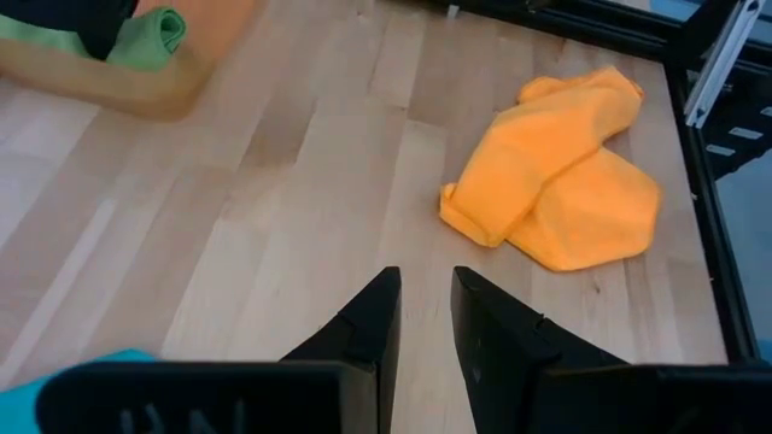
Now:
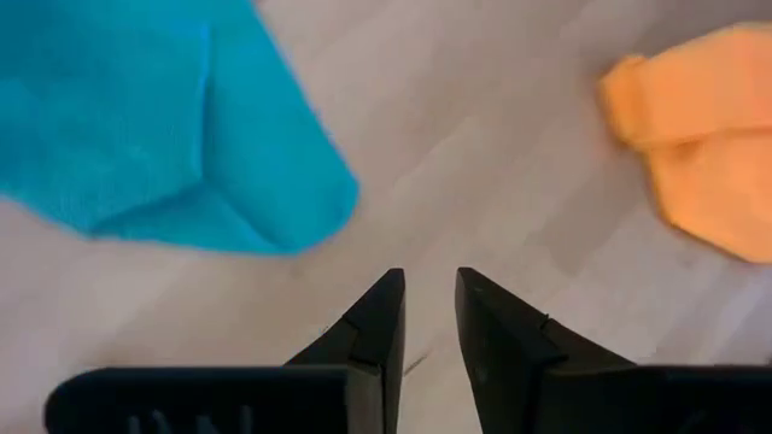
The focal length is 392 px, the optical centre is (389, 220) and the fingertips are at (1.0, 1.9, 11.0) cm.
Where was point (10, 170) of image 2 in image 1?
out of view
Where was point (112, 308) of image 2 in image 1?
out of view
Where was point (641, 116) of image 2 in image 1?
[479, 225]
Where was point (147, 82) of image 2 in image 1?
out of view
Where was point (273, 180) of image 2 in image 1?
out of view
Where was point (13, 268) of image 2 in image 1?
out of view
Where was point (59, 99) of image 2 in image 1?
out of view
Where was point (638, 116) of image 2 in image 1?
[478, 226]
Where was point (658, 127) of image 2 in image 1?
[500, 218]
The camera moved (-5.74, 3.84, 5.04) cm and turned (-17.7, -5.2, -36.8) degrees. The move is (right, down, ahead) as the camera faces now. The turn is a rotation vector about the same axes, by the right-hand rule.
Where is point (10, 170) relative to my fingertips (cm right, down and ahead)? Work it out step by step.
Match in image 1: out of view, so can't triangulate
Depth ~ 20.8 cm
Right of the camera ~ -20.4 cm
Down from the camera ~ -2.7 cm
From the fingertips = (right, down, depth) - fingertips = (-20.4, -2.7, 20.8) - (1.0, 1.9, 11.0) = (-21.4, -4.6, 9.8) cm
Is that point where the fingertips would close? no
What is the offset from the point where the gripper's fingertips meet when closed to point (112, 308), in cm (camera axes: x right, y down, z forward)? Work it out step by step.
Match in image 1: out of view, so can't triangulate
Depth ~ 22.0 cm
Right of the camera ~ -15.7 cm
Down from the camera ~ 5.0 cm
From the fingertips = (right, down, depth) - fingertips = (-15.7, 5.0, 22.0) - (1.0, 1.9, 11.0) = (-16.7, 3.1, 11.0) cm
Is that point where the fingertips would close? no
